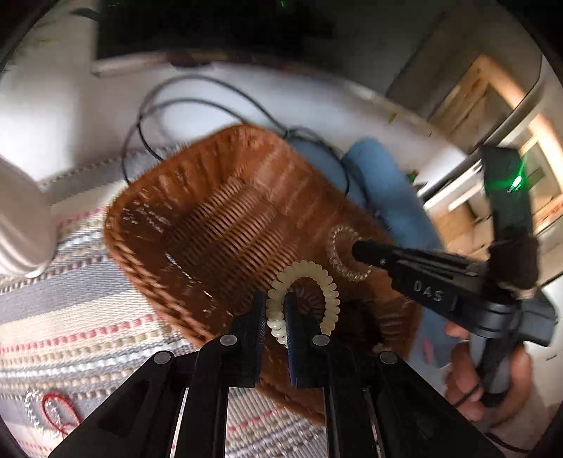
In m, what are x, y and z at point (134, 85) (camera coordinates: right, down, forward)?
(-0.150, -0.162, 0.146)

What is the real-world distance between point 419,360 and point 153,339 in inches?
14.51

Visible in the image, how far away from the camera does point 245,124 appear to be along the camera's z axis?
0.205m

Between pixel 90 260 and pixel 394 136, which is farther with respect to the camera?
pixel 394 136

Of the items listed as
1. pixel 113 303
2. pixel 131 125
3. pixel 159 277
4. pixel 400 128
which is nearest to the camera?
pixel 159 277

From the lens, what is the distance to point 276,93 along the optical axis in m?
0.245

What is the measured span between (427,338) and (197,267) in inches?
14.62

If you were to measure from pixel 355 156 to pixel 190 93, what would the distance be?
0.287 metres

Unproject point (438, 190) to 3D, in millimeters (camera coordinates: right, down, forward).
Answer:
(1146, -349, 1204)

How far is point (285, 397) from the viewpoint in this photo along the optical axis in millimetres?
120

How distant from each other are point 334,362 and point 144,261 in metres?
0.131

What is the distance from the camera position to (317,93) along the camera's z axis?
26.6cm

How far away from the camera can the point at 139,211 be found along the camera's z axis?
0.146m

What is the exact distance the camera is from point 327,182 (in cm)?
21.7

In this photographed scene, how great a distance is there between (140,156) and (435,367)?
0.568 meters

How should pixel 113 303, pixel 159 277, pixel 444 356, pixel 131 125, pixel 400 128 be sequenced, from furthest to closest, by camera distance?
pixel 400 128 > pixel 444 356 > pixel 131 125 > pixel 113 303 > pixel 159 277

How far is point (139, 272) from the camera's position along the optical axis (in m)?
0.118

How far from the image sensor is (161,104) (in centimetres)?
18.8

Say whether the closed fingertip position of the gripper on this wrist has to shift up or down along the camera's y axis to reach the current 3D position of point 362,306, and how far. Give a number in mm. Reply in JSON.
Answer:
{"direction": "down", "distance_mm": 33}

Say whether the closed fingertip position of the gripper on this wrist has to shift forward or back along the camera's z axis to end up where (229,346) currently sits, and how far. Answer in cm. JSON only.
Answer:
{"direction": "back", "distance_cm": 5.5}

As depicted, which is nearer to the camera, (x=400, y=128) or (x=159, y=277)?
(x=159, y=277)

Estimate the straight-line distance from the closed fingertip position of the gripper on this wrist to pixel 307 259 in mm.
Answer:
107

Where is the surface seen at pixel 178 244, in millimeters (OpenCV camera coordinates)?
(-90, 4, 185)

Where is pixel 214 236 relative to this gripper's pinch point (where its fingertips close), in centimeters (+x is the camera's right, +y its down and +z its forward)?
(-6.0, -3.8, 7.1)

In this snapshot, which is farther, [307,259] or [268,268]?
[307,259]

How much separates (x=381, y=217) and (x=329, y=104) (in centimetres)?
20.7

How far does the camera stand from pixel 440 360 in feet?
0.855
